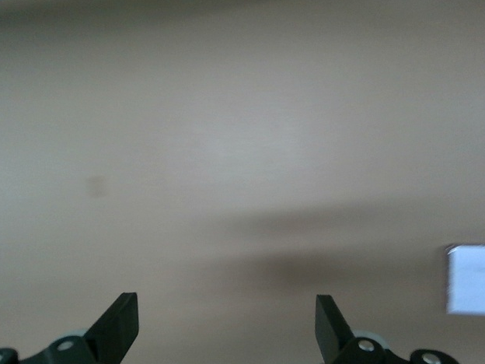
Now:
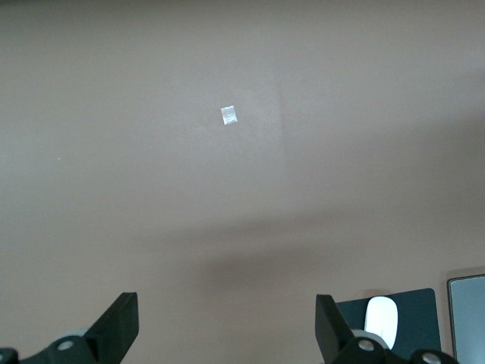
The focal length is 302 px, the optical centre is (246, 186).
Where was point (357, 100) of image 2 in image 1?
[257, 173]
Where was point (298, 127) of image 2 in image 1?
[177, 206]
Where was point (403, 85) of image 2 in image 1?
[321, 154]
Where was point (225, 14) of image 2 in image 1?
[87, 60]
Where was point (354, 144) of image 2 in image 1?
[252, 231]
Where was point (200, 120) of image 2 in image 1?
[58, 192]
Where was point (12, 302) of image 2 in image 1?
out of view
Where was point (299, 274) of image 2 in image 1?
out of view
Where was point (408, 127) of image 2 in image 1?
[329, 212]
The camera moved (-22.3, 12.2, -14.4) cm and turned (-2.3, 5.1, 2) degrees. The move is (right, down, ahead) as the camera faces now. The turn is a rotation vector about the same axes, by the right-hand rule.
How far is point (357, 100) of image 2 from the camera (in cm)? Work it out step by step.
Same point in image 1: (257, 173)
Lens distortion: small
With the camera's turn undone = (257, 173) rotated by (2.3, -5.1, -2) degrees = (229, 161)
Disparity in x = 229 - 357 = -128 px
Pixels from centre = 229 - 246 = -17 px
Depth = (focal length * move right - pixels from centre * move ahead) / disparity = (302 * (-22.3) - (-17) * (-14.4)) / (-128) = (-6734.6 - 244.8) / (-128) = -6979.4 / (-128) = 54.5 cm
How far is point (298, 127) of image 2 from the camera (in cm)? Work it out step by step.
Same point in image 1: (177, 206)
Lens distortion: small
With the camera's turn undone = (177, 206) rotated by (2.3, -5.1, -2) degrees = (149, 197)
Disparity in x = 149 - 298 = -149 px
Pixels from centre = 149 - 246 = -97 px
Depth = (focal length * move right - pixels from centre * move ahead) / disparity = (302 * (-22.3) - (-97) * (-14.4)) / (-149) = (-6734.6 - 1396.8) / (-149) = -8131.4 / (-149) = 54.6 cm
